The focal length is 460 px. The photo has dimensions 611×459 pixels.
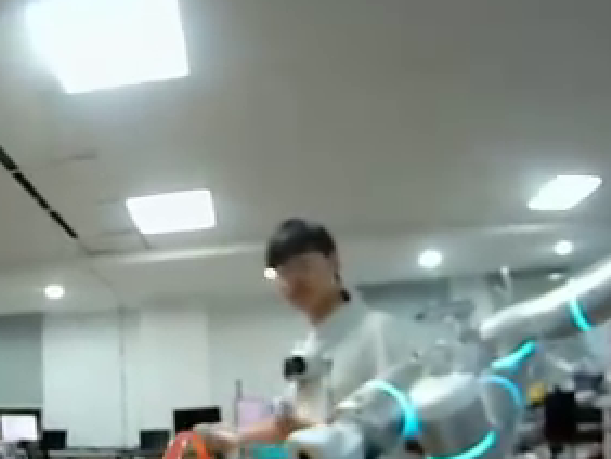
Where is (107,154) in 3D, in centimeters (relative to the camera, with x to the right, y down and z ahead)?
(-114.9, -46.7, 252.3)

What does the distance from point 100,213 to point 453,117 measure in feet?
8.549

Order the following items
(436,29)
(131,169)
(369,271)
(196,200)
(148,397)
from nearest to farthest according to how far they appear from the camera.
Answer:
(436,29), (131,169), (196,200), (148,397), (369,271)

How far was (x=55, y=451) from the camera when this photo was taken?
4.056m

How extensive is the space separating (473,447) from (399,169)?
3010mm

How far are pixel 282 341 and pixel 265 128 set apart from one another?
9.932 ft

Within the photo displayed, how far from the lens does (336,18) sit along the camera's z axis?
192.9 centimetres

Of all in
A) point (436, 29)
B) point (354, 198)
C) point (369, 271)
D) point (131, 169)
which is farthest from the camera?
point (369, 271)

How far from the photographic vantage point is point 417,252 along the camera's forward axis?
16.173ft

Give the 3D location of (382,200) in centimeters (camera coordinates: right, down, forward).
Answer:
(66.7, -25.4, 391.1)

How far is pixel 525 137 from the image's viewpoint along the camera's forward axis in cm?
318.2

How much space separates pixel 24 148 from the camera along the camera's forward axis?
7.311 ft

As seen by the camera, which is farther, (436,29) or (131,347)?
(131,347)

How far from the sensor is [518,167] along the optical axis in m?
3.677

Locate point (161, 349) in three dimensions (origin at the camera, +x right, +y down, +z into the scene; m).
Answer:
(-1.547, 1.317, 4.712)

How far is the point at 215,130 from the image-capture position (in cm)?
256.7

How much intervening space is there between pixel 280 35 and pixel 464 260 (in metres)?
4.377

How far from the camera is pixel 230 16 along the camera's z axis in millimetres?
1803

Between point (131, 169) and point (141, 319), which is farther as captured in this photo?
point (141, 319)

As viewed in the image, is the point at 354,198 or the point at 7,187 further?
the point at 354,198

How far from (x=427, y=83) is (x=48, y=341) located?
181.01 inches

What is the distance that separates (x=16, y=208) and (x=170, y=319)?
2416 millimetres

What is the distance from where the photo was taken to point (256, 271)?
4.725m
